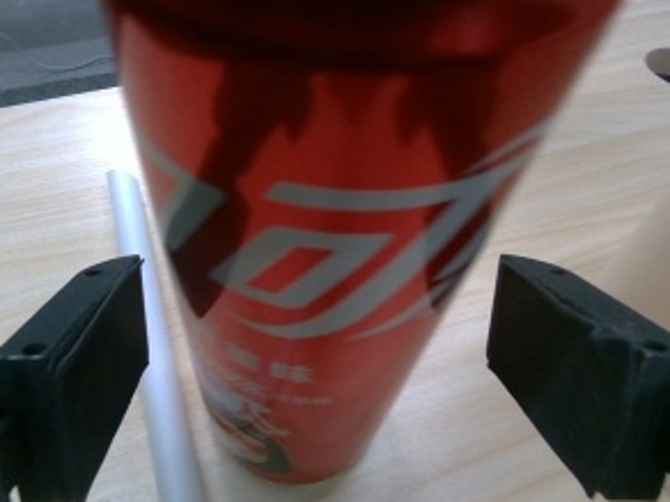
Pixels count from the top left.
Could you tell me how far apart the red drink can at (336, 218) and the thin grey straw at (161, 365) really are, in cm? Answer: 13.1 cm.
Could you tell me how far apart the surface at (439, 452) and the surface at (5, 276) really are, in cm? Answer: 16.8 cm.
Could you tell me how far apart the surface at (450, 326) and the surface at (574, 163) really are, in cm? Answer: 12.1 cm.
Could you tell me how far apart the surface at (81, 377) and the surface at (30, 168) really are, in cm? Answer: 18.6 cm.
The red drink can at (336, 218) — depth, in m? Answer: 0.053 m.
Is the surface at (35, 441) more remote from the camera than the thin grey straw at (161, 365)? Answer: Nope.
